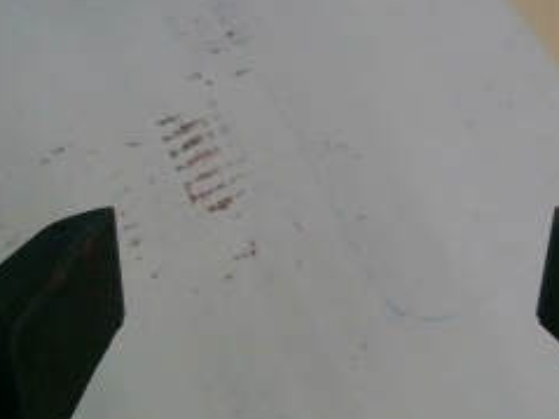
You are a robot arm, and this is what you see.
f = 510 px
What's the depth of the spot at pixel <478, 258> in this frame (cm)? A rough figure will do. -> 31 centimetres.
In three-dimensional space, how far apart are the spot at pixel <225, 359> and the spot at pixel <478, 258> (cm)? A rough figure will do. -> 16 centimetres.
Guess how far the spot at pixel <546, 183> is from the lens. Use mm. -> 334 millimetres.
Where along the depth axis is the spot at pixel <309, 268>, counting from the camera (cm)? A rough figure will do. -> 30 centimetres.
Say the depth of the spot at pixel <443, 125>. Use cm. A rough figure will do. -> 34 centimetres.
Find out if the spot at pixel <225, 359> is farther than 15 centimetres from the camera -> Yes.
